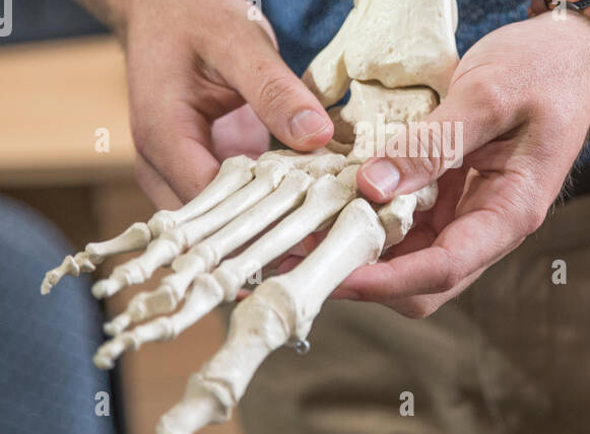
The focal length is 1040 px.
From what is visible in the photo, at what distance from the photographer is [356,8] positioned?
44 centimetres

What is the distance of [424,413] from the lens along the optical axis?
548mm

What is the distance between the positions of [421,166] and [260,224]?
6 centimetres

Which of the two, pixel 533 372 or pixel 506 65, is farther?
pixel 533 372

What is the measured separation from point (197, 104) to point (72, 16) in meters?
0.46

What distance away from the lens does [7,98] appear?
0.81 m

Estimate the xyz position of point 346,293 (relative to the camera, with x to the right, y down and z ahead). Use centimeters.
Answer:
(2, 3, 37)

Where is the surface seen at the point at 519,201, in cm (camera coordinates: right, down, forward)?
(8, -1, 37)

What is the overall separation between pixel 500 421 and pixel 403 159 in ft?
0.72

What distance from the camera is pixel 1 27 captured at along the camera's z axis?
35.6 inches

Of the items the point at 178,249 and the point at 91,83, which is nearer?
the point at 178,249

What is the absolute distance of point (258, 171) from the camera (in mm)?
399

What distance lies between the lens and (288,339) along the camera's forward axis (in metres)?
0.35

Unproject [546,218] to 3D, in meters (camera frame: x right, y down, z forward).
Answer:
(0.12, 0.00, 0.49)

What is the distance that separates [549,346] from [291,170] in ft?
0.65

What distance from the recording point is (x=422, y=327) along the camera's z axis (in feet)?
1.73

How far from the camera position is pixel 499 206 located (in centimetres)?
37

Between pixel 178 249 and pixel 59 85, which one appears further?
pixel 59 85

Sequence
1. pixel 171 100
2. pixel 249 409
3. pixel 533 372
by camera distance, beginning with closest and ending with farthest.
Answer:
pixel 171 100
pixel 533 372
pixel 249 409

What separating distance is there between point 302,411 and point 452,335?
110 mm

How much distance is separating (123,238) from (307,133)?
0.26ft

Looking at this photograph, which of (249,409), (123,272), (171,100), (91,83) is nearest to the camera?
(123,272)

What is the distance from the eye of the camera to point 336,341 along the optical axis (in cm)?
56
